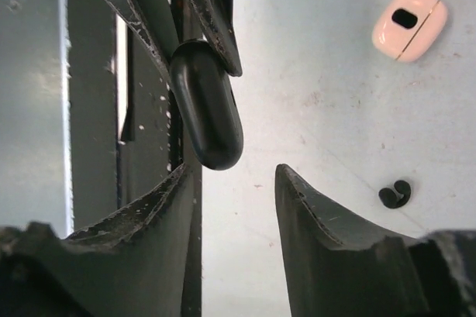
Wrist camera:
Q1. Say whether the arm needs to shift left or right to align with the black case @ 205,104.
A: right
B: left
A1. B

Q2. How far past the fingertips, in the pointing direction, is the black case @ 205,104? No need to be exact.
A2. 1 inch

